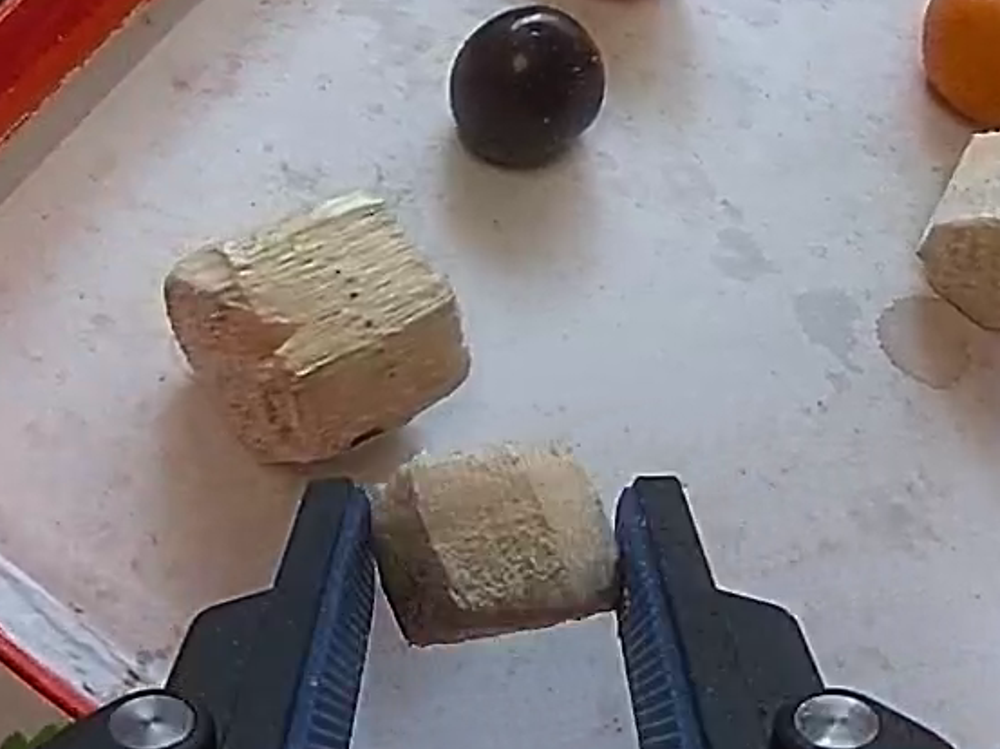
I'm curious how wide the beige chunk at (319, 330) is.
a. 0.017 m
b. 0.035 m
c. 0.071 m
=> b
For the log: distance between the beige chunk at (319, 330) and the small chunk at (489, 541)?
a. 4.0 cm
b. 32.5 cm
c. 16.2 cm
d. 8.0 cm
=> a
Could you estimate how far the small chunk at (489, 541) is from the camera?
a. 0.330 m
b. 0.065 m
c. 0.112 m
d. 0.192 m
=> c
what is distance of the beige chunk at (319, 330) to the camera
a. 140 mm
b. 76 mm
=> a
